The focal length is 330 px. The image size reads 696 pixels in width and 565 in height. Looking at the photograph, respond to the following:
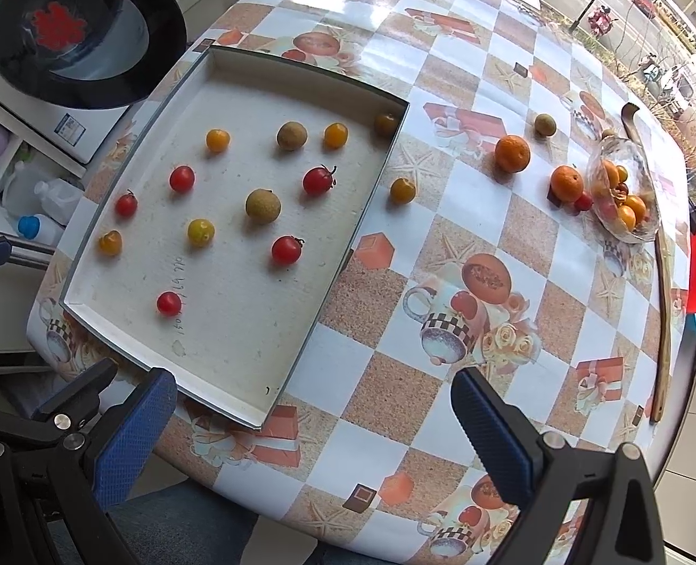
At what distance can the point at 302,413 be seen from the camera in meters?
0.245

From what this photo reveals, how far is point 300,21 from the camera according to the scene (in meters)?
0.293

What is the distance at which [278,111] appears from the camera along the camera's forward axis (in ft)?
0.887

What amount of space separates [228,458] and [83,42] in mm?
1024

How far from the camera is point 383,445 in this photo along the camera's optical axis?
247 mm

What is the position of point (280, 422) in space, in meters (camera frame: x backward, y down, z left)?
(-0.242, 0.113, 0.052)

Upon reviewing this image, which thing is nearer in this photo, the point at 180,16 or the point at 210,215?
the point at 210,215

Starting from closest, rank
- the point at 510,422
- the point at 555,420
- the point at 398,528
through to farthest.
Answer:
the point at 510,422 < the point at 398,528 < the point at 555,420

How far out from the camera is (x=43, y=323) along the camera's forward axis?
0.224 m

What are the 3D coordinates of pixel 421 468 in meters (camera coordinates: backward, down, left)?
(-0.246, 0.160, -0.067)

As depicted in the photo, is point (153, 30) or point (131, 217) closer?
point (131, 217)

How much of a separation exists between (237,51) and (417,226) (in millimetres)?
240

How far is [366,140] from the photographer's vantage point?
10.84 inches

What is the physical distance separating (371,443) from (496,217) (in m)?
0.228

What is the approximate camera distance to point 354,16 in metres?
0.300

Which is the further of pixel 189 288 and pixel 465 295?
pixel 465 295

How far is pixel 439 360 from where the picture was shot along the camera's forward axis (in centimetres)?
26.0

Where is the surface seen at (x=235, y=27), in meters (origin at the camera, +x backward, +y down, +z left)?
(-0.286, -0.307, 0.125)

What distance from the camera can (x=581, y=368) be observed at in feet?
0.886

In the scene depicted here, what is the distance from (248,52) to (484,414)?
0.331 m

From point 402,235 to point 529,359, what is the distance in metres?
0.166

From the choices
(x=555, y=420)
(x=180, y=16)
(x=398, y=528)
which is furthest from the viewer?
(x=180, y=16)

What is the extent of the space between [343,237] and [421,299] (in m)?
0.081
